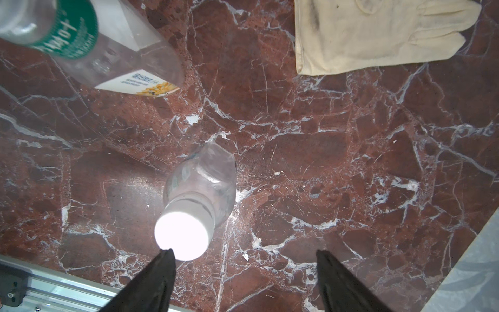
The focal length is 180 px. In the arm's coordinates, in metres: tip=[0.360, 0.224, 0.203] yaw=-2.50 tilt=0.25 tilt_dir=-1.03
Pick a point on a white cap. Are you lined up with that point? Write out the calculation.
White cap: at (184, 228)
Spot straight below the gripper: (241, 163)
Error right in the picture ≈ -0.040 m
Error up in the picture ≈ 0.001 m
Picture right, in the arm's axes = (cos(yaw), sin(yaw)) = (cos(-2.50), sin(-2.50)) = (-0.801, -0.598)
Picture up, in the arm's axes = (-sin(yaw), cos(yaw)) = (0.598, -0.801)
Move = error right · picture right + error up · picture up = -0.040 · (-0.801, -0.598) + 0.001 · (0.598, -0.801) = (0.033, 0.023) m
New position = tip + move = (0.360, 0.224) + (0.033, 0.023) = (0.393, 0.247) m
Distance to move = √(0.033² + 0.023²) = 0.040 m
Lined up (within 0.02 m)? 0.040 ≥ 0.02, so no
